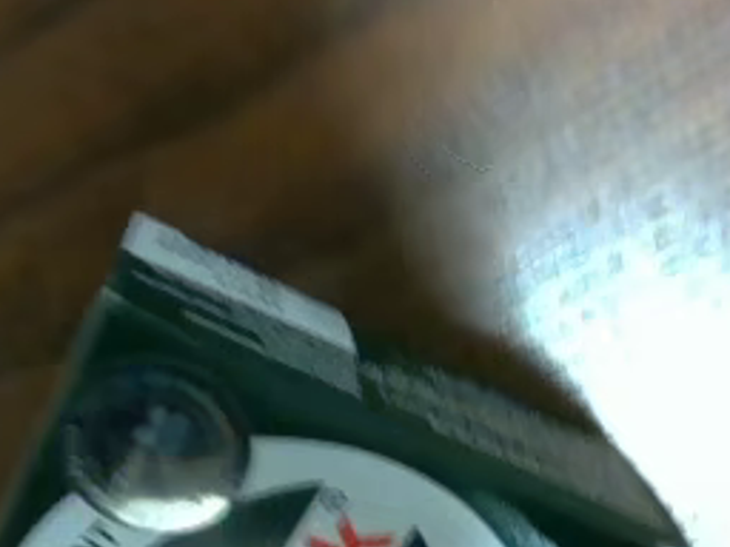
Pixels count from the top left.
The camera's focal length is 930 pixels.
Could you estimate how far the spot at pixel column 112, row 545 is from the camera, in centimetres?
It's 8.6cm away.
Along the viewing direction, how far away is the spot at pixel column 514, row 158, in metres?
0.104m, roughly.
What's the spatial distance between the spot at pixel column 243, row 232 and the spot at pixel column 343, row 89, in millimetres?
Roughly 19mm.
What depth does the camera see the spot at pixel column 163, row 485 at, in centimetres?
I'd estimate 8.4cm.
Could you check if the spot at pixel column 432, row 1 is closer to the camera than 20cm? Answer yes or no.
yes
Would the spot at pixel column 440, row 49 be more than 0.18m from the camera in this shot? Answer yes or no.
no
